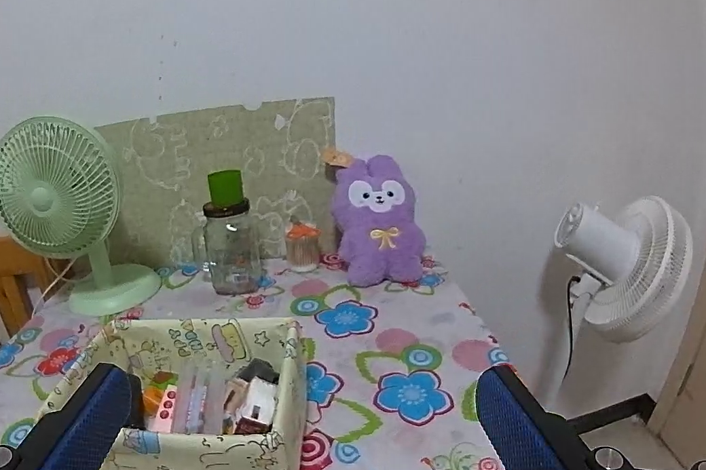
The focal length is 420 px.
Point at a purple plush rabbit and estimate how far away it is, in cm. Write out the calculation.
Pixel: (379, 222)
Edges: (333, 220), (414, 213)
Size in pixels = √((414 - 333)² + (220 - 213)²) = 81 px
Real size ≈ 12.9 cm
Depth = focal length · real size / size in pixels = 420 · 12.9 / 81 = 66.9 cm
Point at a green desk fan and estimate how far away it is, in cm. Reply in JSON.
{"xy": [58, 194], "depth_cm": 49.2}
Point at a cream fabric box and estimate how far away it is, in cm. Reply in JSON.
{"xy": [202, 467], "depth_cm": 24.9}
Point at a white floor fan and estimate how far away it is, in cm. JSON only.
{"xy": [623, 270], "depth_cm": 58.5}
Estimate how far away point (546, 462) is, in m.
0.07
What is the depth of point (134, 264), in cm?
77.7
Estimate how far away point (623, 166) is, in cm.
71.6
